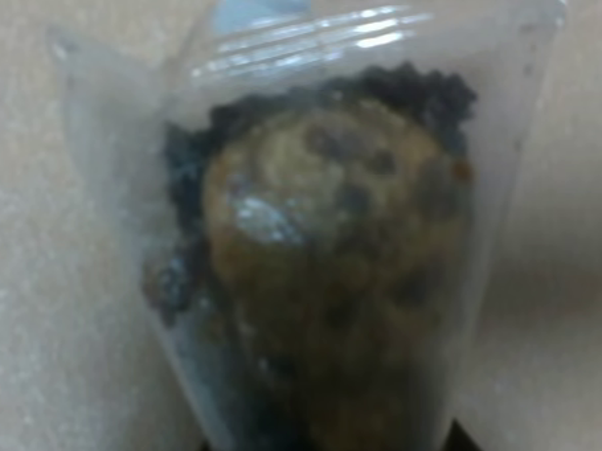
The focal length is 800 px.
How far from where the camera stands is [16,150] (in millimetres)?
109

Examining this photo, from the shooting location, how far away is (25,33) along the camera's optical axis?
0.10 metres

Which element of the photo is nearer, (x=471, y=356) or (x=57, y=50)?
(x=57, y=50)

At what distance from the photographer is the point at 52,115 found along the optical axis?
107 mm

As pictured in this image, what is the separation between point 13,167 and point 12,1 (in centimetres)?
2.1

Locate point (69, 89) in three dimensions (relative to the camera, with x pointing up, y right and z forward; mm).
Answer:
(18, -30, 106)

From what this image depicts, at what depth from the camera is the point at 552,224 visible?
0.12m

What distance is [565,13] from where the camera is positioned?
113 mm

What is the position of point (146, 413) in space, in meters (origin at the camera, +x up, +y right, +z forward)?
(-0.028, -0.023, 0.121)

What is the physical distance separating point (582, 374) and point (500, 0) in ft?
0.20

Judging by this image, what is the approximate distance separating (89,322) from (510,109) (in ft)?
0.22

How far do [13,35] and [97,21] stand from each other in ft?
0.04

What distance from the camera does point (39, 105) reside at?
0.351ft

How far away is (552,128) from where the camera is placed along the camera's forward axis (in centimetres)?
11.8

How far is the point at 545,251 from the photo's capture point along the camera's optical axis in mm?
124

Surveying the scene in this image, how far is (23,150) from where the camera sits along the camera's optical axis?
10.9 centimetres

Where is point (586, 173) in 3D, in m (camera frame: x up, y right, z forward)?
(0.008, 0.043, 0.122)

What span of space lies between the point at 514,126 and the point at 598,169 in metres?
0.02

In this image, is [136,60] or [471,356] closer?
[136,60]
